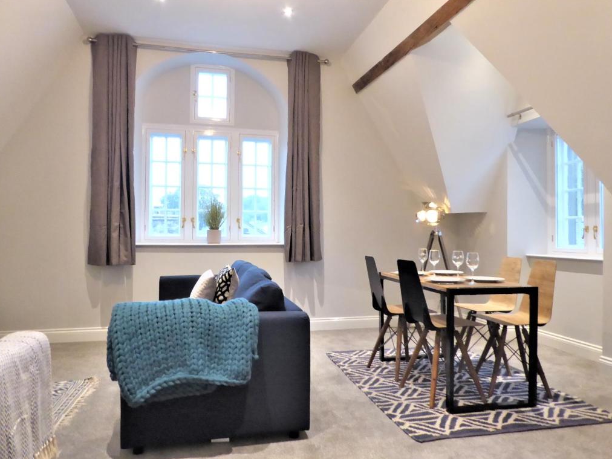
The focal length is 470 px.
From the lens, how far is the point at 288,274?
501 cm

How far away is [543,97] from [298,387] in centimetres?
236

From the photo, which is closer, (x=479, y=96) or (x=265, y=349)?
(x=265, y=349)

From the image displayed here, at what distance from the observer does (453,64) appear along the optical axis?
13.5 ft

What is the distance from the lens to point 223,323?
2156 mm

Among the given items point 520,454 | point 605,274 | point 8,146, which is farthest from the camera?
point 8,146

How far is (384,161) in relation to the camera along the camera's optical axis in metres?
5.29

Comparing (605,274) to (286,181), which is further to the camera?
(286,181)

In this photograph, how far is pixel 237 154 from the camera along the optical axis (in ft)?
16.7

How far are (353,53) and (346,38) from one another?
9.9 inches

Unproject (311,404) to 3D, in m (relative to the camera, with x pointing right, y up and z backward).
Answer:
(0.03, -1.05, -2.83)

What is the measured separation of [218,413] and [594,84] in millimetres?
2664

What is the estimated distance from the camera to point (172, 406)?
2168 mm

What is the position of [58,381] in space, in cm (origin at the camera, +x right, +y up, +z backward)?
(-170, -105, -325)

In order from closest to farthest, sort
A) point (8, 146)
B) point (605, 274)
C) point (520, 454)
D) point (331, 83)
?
point (520, 454) → point (605, 274) → point (8, 146) → point (331, 83)

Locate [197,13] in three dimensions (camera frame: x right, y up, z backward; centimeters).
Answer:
(-94, 188, -410)

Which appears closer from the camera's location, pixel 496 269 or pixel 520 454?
pixel 520 454

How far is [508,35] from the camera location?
2.98m

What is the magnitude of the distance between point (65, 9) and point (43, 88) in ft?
2.66

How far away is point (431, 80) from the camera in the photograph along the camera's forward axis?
13.6 feet

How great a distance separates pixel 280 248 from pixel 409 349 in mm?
1688

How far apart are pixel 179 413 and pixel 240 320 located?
516 millimetres

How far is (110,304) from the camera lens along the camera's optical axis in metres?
4.57
